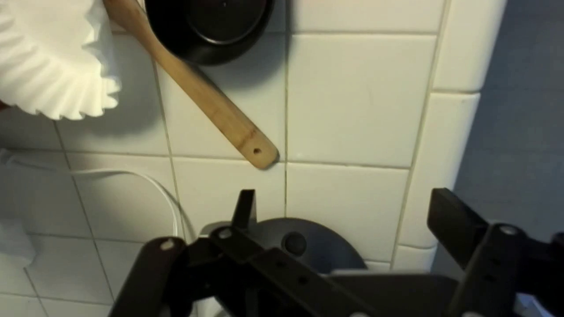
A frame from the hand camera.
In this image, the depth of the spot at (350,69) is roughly 10.1 in.
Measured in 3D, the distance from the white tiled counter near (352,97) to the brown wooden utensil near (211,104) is 4.7 in.
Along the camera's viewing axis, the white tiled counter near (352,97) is 10.5 in out.
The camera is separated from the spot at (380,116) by 10.6 in.
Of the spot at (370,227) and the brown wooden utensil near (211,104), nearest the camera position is the brown wooden utensil near (211,104).
